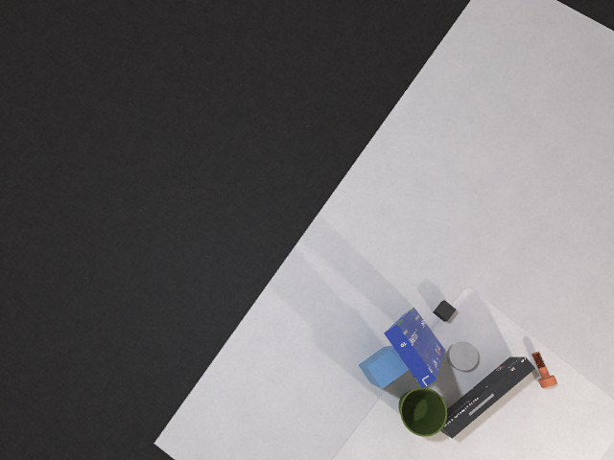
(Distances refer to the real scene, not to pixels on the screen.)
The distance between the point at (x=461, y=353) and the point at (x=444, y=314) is 0.079 m.
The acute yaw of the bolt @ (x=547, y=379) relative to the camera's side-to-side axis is 72 degrees.
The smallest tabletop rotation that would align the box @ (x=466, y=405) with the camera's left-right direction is 37 degrees.
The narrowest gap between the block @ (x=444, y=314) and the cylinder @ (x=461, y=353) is 0.045 m.
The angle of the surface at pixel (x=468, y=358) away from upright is 90 degrees.
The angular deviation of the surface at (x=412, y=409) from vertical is 90 degrees.
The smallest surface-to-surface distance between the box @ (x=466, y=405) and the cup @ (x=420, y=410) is 0.007 m.
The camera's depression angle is 76 degrees.
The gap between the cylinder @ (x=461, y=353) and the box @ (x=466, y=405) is 0.032 m.
